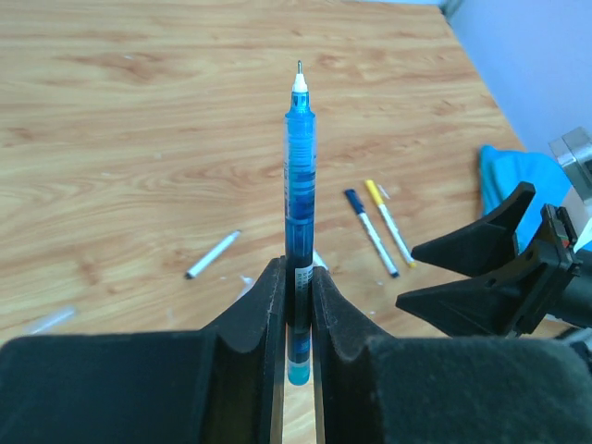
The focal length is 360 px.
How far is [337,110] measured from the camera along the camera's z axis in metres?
0.584

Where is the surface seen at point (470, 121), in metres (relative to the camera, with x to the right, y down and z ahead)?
(0.325, -0.200, 0.690)

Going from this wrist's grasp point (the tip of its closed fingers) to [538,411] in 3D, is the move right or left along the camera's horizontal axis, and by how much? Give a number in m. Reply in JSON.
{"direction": "right", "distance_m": 0.021}

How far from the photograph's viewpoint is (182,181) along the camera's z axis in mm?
449

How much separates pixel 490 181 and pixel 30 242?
0.646 meters

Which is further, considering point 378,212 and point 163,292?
point 378,212

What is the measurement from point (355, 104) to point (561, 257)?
0.448 meters

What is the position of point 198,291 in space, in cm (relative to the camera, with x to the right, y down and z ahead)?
(-11.6, 7.4, 40.4)

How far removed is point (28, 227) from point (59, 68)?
217mm

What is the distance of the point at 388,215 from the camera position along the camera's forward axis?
0.523m

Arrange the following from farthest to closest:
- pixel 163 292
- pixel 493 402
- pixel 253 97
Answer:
pixel 253 97, pixel 163 292, pixel 493 402

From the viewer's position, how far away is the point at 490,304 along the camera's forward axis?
0.261 meters

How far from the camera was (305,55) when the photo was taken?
2.002ft

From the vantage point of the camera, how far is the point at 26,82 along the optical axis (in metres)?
0.431

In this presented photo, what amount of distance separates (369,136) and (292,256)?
502 mm

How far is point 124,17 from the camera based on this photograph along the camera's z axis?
51.7 centimetres

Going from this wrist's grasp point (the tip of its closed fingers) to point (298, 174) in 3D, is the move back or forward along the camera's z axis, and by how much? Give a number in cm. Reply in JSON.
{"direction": "back", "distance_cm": 4.0}

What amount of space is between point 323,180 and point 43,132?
1.147 feet

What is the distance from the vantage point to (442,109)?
67.7cm

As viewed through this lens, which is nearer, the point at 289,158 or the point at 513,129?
the point at 289,158

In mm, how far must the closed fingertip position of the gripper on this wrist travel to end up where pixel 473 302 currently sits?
178

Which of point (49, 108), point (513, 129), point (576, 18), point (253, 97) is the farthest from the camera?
point (513, 129)

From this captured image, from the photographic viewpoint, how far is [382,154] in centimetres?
58.0

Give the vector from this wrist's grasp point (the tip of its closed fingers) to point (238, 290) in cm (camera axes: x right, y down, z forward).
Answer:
(-7.3, 5.7, 26.9)

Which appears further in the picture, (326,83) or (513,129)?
(513,129)

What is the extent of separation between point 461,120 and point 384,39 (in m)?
0.219

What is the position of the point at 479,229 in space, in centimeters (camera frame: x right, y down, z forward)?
(16.0, 0.4, 32.2)
